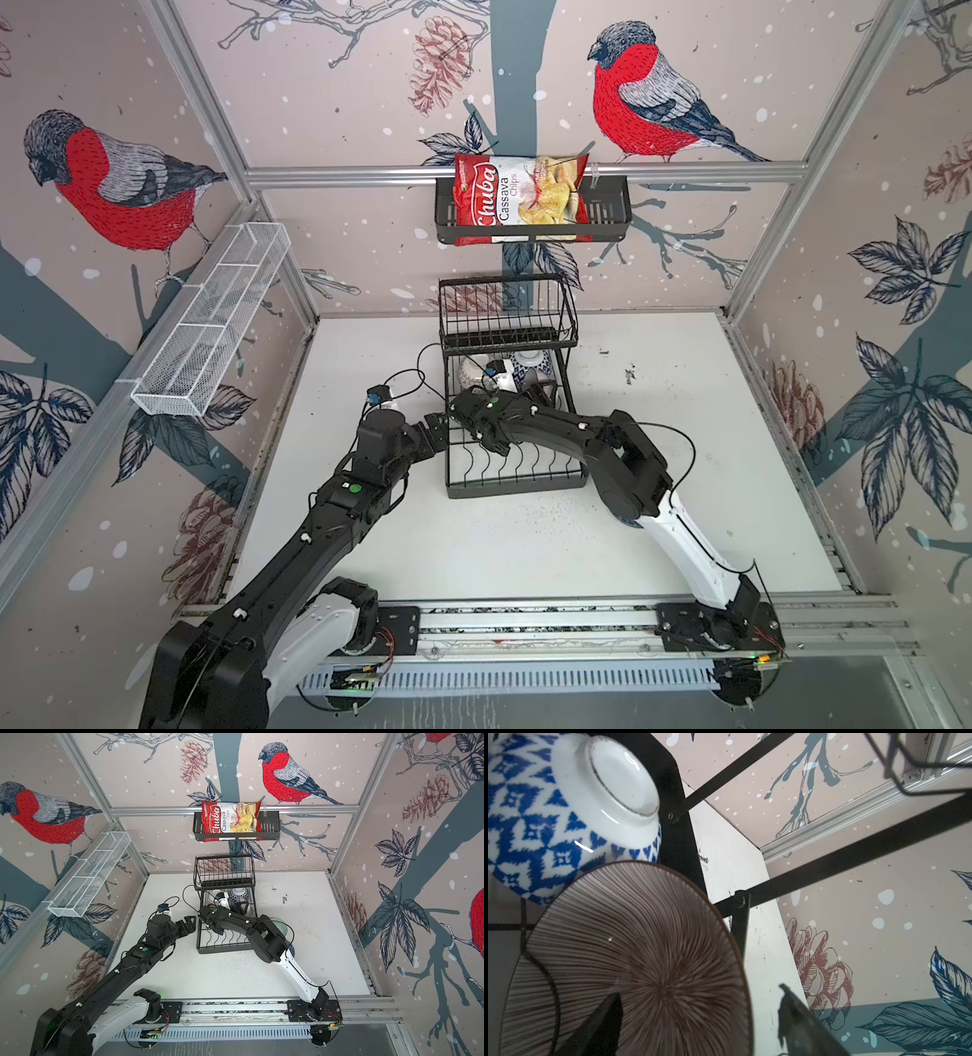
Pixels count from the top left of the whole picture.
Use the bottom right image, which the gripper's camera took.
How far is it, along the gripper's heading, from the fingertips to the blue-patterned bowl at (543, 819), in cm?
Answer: About 3.8 centimetres
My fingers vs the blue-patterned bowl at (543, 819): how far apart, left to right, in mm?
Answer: Left: 70 millimetres
